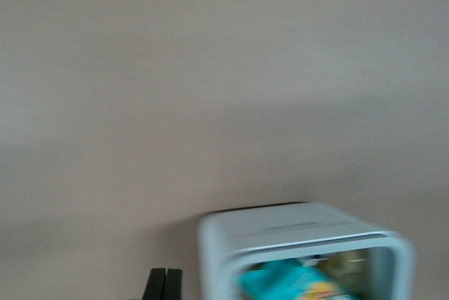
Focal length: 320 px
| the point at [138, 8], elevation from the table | 0.0 cm |
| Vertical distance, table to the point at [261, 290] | 11.2 cm |
